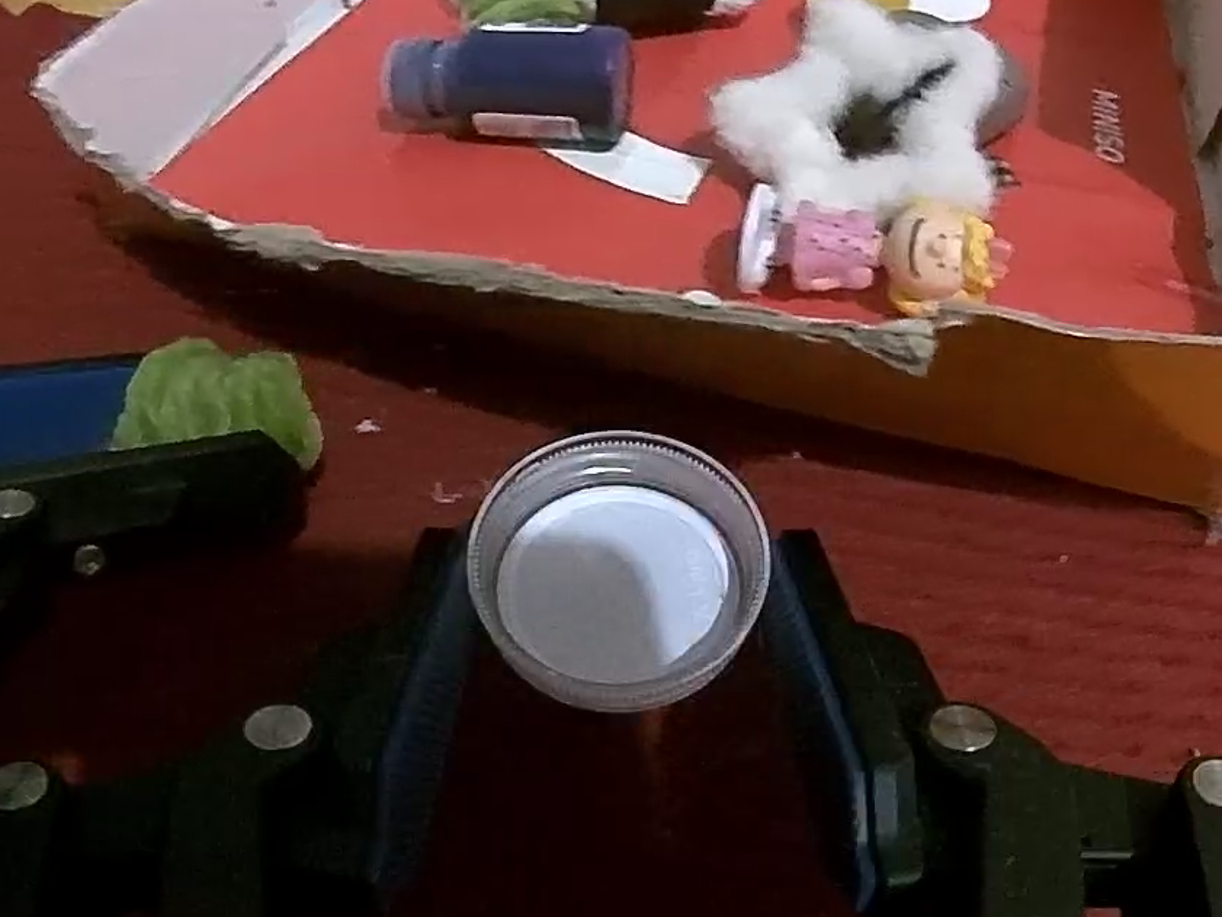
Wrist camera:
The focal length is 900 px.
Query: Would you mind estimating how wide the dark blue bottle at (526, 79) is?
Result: 27 millimeters.
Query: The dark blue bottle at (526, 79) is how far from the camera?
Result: 197 millimeters.
